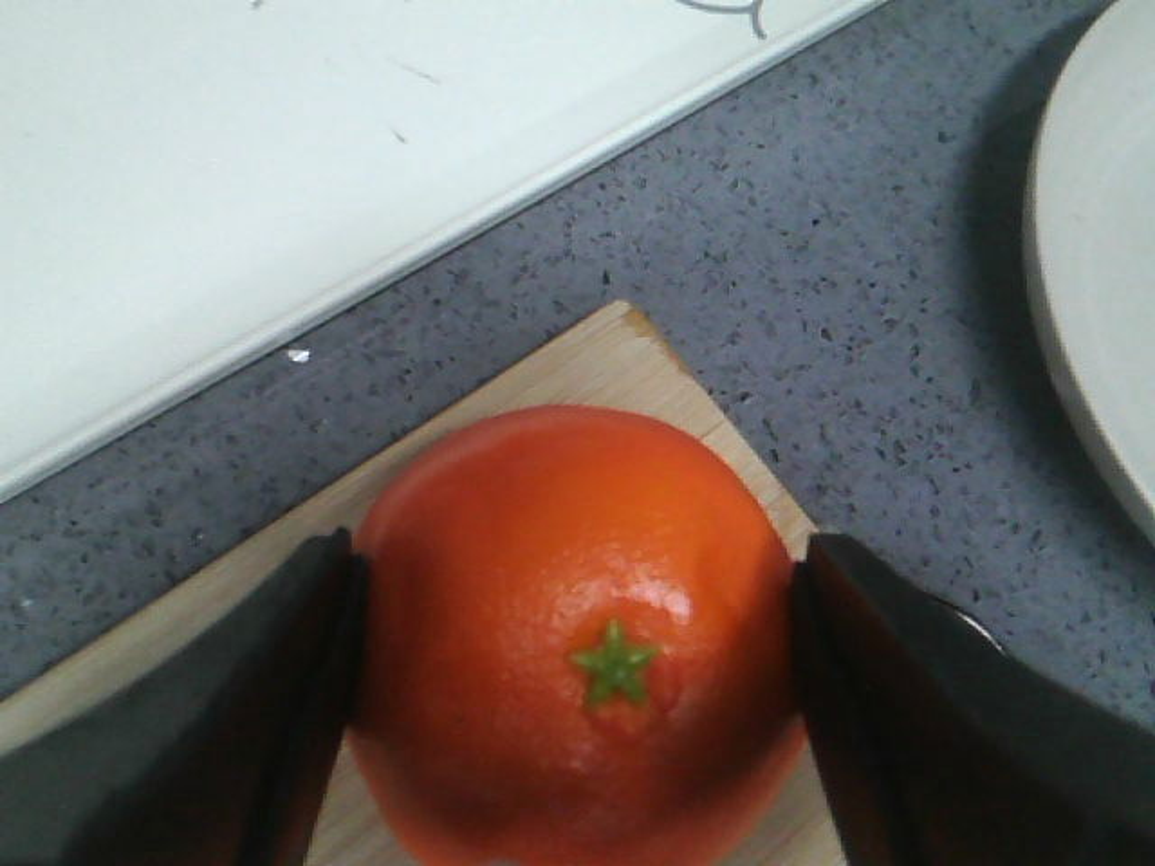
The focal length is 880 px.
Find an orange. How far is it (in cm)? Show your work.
Position in the image: (578, 632)
Endpoints: (370, 635), (785, 635)
Span in pixels = 785 - 370 = 415 px
Actual span ≈ 5.3 cm
Distance = focal length × actual span / span in pixels = 880 × 5.3 / 415 = 11.2 cm
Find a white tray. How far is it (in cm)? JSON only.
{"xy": [237, 163], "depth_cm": 19.7}
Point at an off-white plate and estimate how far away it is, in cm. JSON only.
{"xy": [1101, 271], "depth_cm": 21.4}
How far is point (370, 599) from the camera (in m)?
0.117
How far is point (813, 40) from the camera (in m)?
0.224
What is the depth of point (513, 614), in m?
0.104
